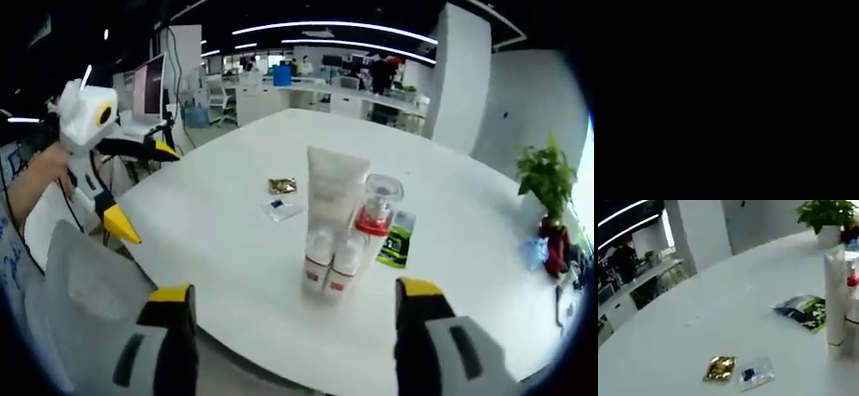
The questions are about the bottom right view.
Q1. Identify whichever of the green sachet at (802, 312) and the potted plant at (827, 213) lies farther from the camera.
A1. The potted plant is more distant.

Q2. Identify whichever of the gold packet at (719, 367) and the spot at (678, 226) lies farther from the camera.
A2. The spot at (678, 226) is more distant.

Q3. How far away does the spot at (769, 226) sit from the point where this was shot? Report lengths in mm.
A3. Roughly 2959 millimeters.

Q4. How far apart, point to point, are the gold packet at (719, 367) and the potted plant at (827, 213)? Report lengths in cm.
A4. Straight line: 89.0 centimeters.

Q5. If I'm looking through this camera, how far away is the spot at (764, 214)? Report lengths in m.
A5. The depth is 2.902 meters.

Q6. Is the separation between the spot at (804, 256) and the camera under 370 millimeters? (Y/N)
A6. N.

